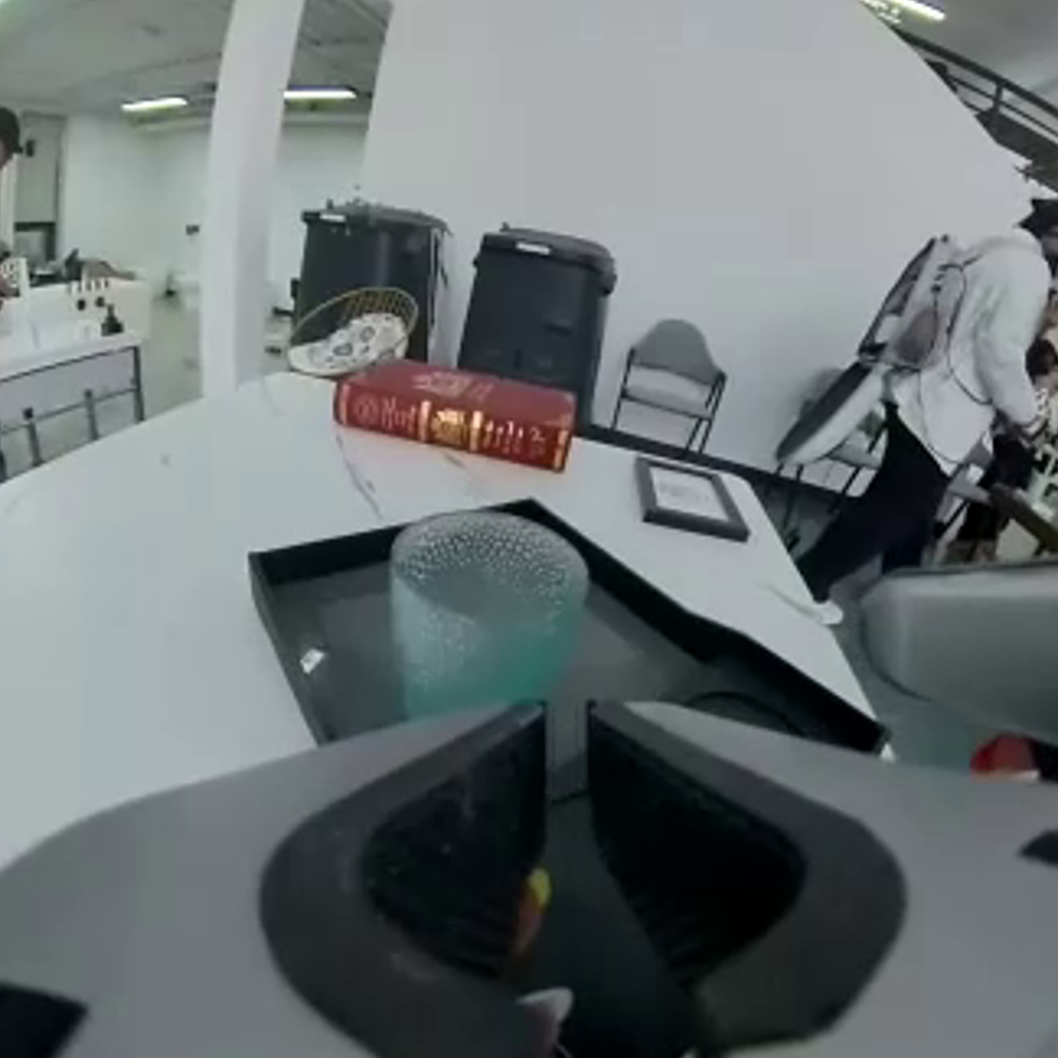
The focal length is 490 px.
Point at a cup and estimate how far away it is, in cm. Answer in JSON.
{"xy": [481, 602], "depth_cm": 17.7}
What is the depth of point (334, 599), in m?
0.28
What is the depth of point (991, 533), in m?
2.30
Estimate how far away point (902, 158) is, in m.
2.02
